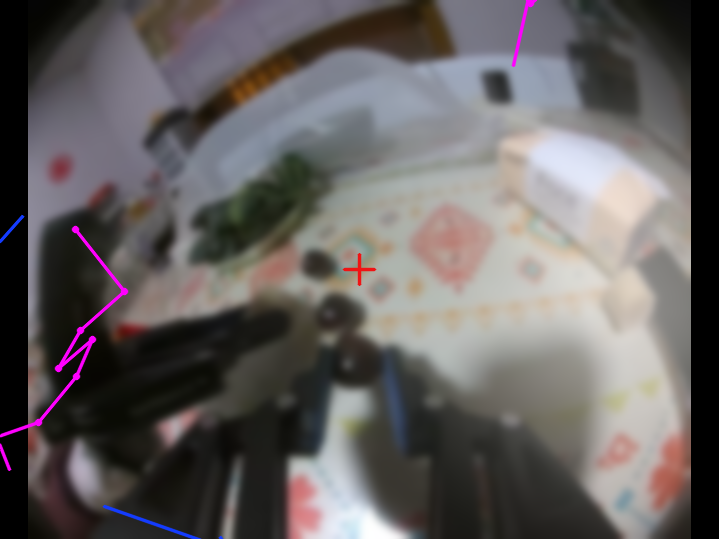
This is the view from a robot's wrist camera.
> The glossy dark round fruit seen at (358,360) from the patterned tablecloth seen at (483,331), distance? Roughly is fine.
around 77 millimeters
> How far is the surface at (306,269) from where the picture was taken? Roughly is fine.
around 214 millimeters
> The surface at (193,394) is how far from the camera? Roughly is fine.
around 80 millimeters
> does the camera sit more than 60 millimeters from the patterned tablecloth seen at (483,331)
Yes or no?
yes
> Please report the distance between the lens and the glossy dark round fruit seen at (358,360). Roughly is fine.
around 115 millimeters
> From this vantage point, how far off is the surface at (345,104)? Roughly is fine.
around 310 millimeters
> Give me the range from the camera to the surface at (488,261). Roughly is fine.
around 164 millimeters
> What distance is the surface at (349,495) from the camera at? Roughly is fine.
around 102 millimeters
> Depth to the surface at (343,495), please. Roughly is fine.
around 103 millimeters
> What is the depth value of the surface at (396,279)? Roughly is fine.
around 188 millimeters
